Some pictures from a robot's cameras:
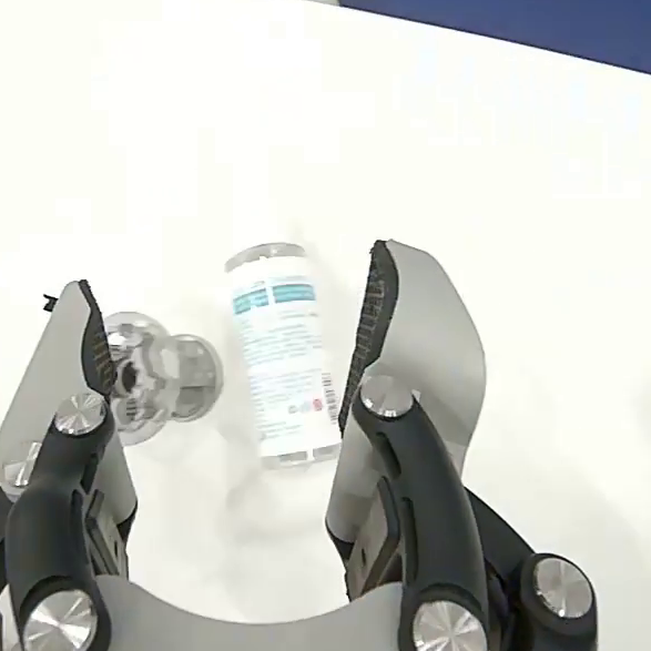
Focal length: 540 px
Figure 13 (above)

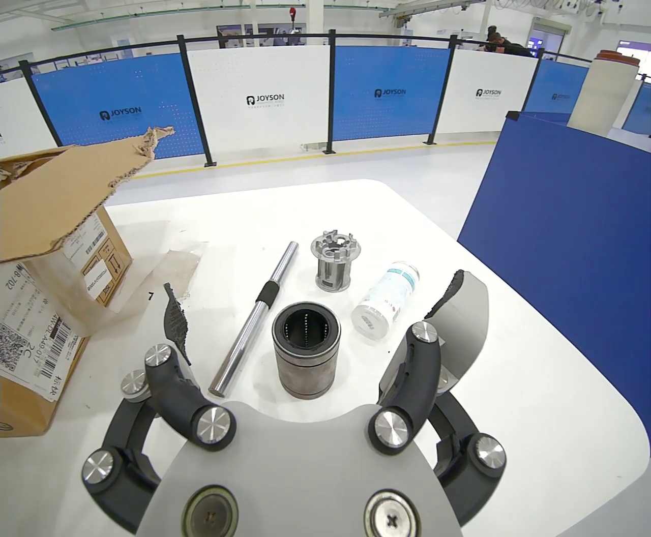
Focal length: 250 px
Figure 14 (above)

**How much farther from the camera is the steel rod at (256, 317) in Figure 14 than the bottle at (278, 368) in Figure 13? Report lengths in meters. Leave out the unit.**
0.039

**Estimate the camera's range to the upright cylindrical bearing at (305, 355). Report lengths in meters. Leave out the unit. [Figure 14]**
0.161

